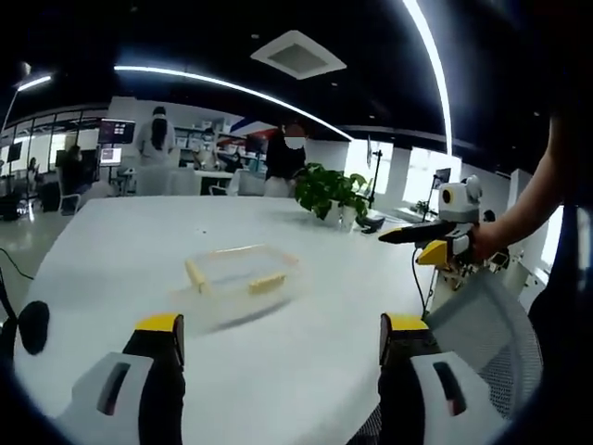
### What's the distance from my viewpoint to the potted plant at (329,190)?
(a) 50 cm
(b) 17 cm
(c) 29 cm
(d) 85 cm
d

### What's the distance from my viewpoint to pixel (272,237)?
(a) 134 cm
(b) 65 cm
b

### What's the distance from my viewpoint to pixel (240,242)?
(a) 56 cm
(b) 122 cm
a

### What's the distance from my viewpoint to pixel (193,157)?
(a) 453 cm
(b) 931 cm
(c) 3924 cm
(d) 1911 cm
a

